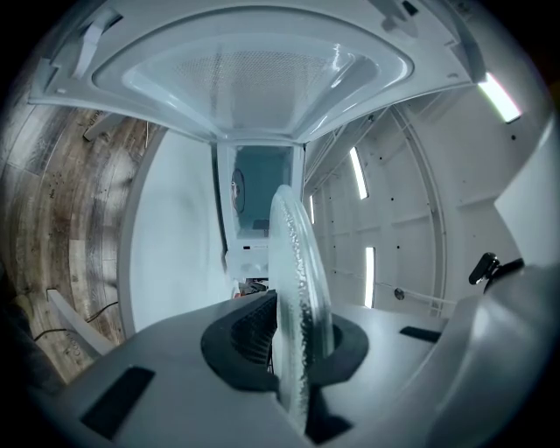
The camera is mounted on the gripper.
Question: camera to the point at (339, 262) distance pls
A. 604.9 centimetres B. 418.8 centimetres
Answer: B

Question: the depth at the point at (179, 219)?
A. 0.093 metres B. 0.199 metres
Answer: B

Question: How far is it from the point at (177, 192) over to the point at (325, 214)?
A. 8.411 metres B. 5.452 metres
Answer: B

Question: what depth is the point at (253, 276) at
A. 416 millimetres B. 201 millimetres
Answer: A

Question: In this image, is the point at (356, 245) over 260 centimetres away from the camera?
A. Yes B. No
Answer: A

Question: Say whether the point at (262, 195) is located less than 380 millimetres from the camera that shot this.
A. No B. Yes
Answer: A

